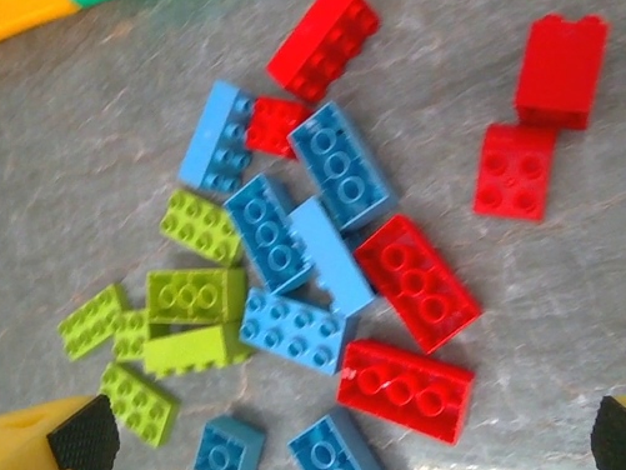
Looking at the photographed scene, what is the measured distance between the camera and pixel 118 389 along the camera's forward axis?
1.143 ft

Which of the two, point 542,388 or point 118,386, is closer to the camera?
point 542,388

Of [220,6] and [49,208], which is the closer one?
[220,6]

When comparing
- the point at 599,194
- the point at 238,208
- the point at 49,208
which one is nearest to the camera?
the point at 599,194

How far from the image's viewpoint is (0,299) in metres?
0.437

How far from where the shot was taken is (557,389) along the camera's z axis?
0.730 ft

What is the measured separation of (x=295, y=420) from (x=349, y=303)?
0.094 metres

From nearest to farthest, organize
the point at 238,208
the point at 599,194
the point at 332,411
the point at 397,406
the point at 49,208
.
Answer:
the point at 599,194 → the point at 397,406 → the point at 332,411 → the point at 238,208 → the point at 49,208

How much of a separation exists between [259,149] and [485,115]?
12.9 centimetres

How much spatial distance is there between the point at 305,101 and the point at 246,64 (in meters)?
0.061

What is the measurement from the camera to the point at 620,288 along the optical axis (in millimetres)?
212

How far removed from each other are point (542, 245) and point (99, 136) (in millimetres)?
328

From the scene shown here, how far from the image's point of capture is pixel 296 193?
0.299m

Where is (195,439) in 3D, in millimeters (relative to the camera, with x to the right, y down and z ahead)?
(-77, 134, 327)

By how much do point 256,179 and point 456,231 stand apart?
0.382 ft

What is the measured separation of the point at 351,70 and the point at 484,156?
101 mm

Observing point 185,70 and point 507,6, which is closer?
point 507,6

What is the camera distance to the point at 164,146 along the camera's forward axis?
35.4cm

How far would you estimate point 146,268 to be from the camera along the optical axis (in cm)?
35.6

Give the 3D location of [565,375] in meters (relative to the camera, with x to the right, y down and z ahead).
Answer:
(0.119, 0.067, 0.221)

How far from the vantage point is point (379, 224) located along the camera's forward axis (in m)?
0.269

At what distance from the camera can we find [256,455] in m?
0.293

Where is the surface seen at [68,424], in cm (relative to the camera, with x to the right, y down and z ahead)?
(-4.0, 3.1, 8.2)
